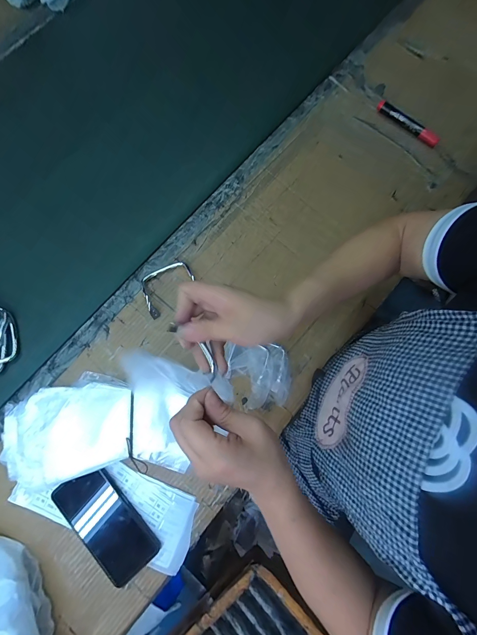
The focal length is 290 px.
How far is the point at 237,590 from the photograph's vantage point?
1.904ft

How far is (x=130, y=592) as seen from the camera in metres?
0.418

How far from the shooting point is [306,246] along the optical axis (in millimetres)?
512

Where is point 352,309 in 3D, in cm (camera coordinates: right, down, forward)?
(19.2, -1.3, 49.3)

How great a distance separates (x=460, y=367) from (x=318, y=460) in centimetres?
19.7

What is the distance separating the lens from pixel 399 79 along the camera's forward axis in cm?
61.0

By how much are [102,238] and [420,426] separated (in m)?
0.637

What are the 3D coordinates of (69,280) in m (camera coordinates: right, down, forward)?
(-0.363, -0.080, 0.631)

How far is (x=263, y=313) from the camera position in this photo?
0.995 ft

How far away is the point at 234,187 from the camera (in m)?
0.535

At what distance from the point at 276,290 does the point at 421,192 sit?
1.026 ft

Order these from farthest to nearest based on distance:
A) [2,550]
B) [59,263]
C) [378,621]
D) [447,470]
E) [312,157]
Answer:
1. [59,263]
2. [312,157]
3. [2,550]
4. [378,621]
5. [447,470]

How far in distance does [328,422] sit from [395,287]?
0.265m

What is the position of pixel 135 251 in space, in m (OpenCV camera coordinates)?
(-0.228, -0.145, 0.649)

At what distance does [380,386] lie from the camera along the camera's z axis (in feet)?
0.921

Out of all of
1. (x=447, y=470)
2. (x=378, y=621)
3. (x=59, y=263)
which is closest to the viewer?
(x=447, y=470)

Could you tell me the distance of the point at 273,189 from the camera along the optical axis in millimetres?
531

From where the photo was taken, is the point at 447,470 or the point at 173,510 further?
the point at 173,510

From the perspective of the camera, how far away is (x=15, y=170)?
1.798ft

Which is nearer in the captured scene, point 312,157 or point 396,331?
point 396,331

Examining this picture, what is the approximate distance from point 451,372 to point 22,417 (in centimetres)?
54.2

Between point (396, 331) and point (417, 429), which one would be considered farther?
point (396, 331)

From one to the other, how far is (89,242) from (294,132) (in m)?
0.461
